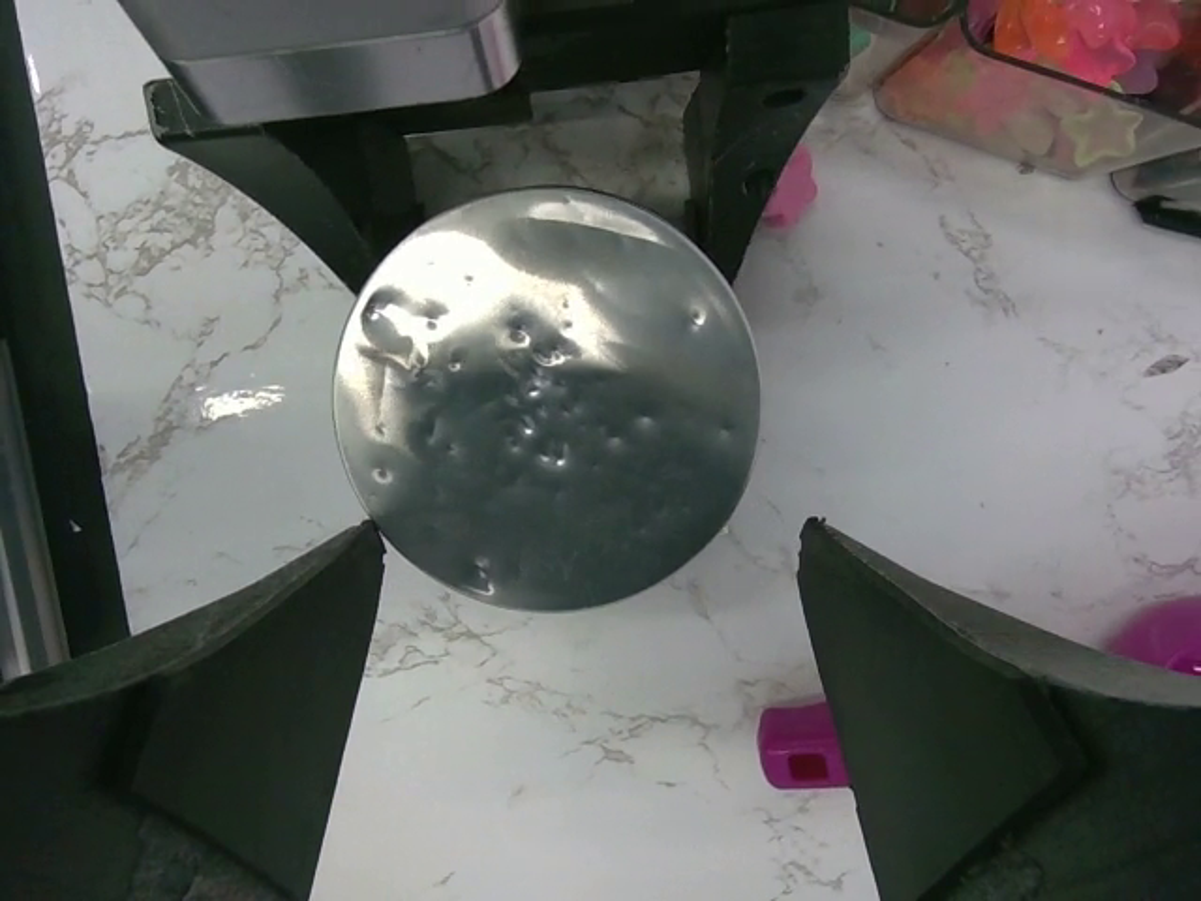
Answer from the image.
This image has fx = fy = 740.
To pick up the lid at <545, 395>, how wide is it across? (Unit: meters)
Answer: About 0.084 meters, judging by the image.
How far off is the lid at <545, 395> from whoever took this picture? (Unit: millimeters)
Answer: I'd estimate 141 millimeters.
